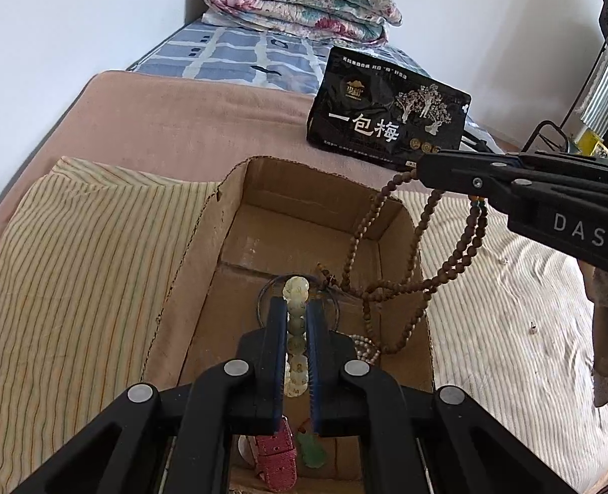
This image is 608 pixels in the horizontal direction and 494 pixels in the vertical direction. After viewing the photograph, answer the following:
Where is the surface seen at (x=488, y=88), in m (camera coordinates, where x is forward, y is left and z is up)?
(1.556, -1.211, 1.002)

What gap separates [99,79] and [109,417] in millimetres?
564

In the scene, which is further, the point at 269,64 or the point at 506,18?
the point at 506,18

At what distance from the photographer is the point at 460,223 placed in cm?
40.5

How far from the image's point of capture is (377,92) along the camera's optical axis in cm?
38.8

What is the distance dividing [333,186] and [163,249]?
0.17m

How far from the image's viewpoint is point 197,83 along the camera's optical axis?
1.548 ft

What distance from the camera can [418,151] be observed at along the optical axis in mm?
429

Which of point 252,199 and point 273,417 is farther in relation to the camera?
point 252,199

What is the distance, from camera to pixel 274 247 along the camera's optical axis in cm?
28.9

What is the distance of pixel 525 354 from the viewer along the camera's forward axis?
290mm

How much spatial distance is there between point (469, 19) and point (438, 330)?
71.67 inches

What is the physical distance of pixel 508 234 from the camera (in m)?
0.43

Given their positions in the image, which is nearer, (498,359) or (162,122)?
(498,359)

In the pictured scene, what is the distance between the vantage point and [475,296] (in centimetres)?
32.5

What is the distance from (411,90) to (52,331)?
50.4 cm

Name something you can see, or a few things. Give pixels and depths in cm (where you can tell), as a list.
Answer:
- open brown cardboard box [243, 234]: 28.6 cm
- pale jade-bead bracelet [296, 294]
- long brown wooden-bead strand [416, 242]

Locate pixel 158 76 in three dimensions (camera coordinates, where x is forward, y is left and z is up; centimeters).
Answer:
(46.2, 26.8, 31.1)
